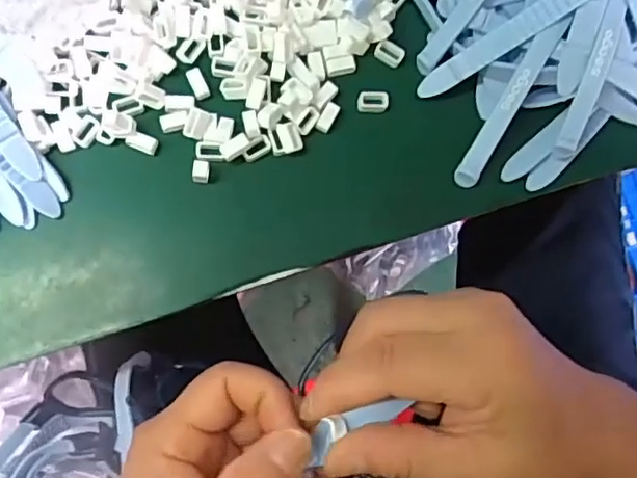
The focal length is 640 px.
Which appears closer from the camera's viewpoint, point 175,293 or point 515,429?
point 515,429

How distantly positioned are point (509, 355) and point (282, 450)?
85 millimetres

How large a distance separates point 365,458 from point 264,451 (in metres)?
0.036

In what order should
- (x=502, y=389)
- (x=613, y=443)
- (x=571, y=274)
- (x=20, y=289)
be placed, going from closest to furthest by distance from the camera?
1. (x=502, y=389)
2. (x=613, y=443)
3. (x=20, y=289)
4. (x=571, y=274)

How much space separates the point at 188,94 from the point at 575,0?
0.182m

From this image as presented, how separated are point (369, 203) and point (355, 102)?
5.1cm

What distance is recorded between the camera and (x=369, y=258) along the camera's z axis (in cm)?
103.6

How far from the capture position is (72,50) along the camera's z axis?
0.291 meters

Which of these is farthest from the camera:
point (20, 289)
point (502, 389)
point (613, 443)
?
point (20, 289)

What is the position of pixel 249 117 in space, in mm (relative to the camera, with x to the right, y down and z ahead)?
(-32, -57, 299)

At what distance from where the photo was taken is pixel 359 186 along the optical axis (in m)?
0.315

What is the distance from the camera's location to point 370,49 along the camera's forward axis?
31.9cm

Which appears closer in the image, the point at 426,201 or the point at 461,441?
the point at 461,441

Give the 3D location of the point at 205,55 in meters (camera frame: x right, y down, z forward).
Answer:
(-0.055, -0.089, 0.307)

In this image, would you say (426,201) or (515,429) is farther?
(426,201)

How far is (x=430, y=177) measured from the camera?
31.6cm

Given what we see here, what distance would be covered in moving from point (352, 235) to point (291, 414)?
0.100m

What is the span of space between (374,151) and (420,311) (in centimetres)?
11.4

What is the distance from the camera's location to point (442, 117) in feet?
1.050

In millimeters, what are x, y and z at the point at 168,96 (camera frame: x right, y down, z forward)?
(-71, -68, 300)

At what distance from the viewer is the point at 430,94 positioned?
31.5 centimetres

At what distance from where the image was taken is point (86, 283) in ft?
0.964

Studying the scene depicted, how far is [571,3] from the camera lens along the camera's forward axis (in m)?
0.291
